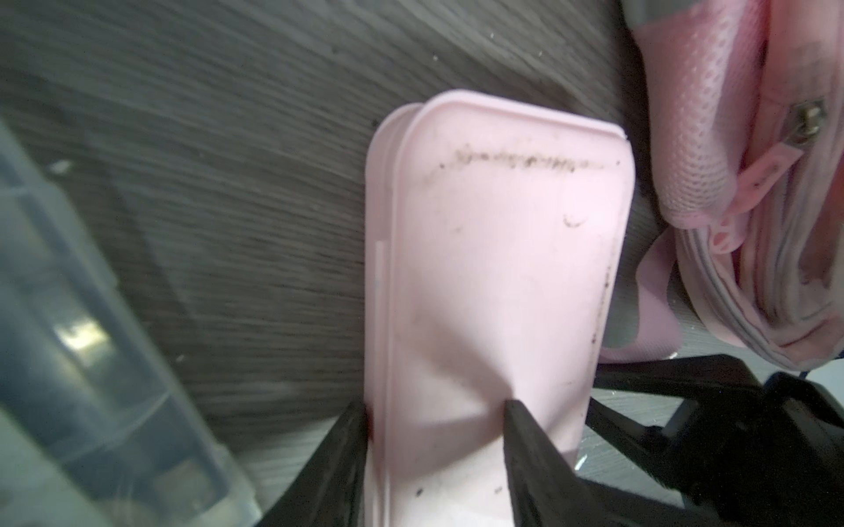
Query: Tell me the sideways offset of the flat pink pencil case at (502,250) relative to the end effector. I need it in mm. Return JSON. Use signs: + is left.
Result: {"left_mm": -19}
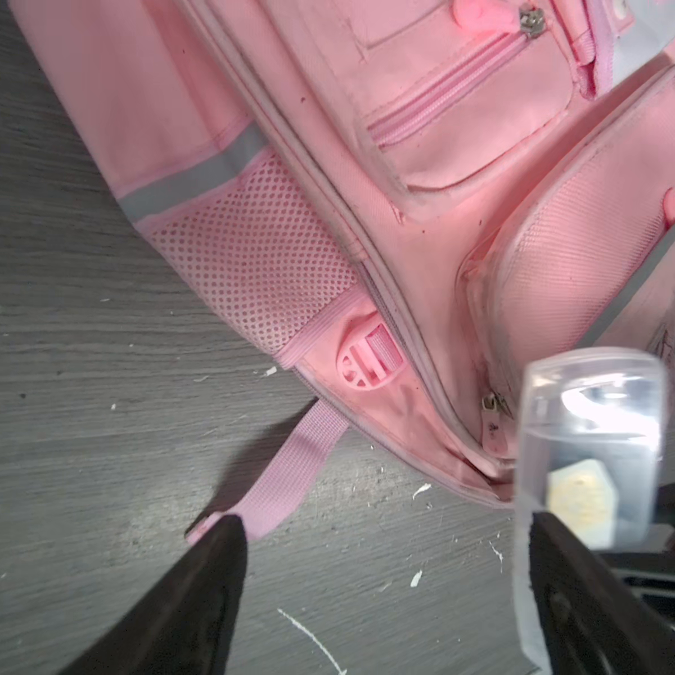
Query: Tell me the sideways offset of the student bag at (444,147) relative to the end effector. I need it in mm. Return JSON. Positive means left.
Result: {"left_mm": -27}
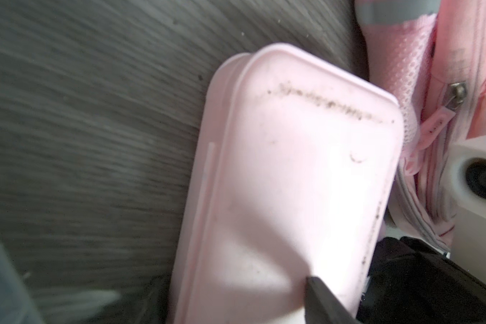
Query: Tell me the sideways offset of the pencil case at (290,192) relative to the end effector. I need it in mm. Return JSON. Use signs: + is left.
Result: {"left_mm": -21}
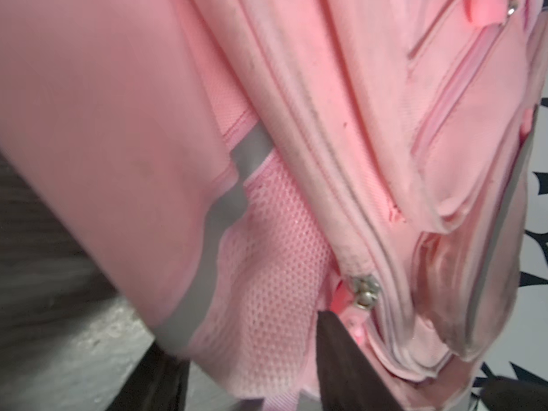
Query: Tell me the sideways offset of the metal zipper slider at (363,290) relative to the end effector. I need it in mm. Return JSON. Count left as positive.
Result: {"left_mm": -47}
